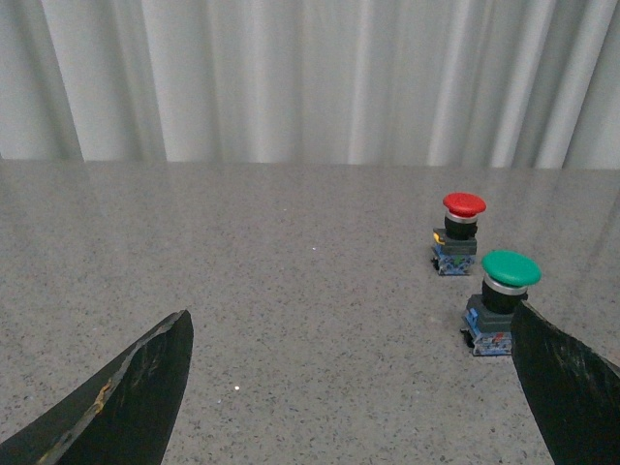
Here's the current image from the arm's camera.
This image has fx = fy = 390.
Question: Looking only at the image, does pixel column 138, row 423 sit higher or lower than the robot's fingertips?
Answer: In the image, pixel column 138, row 423 appears lower than the robot's fingertips.

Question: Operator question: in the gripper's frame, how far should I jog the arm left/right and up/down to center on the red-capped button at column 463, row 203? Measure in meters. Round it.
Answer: It's 0.13 m to the right and 0.08 m down.

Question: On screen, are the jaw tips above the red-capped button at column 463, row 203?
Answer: No.

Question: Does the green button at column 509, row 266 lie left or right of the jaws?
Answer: The answer is right.

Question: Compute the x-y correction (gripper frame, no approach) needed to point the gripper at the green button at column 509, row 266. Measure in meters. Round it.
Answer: In the tool frame, pointing the fingers straight at the green button at column 509, row 266 calls for a shift of 0.13 m to the right and 0.08 m down.

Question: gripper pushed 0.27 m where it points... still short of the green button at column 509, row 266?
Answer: No.

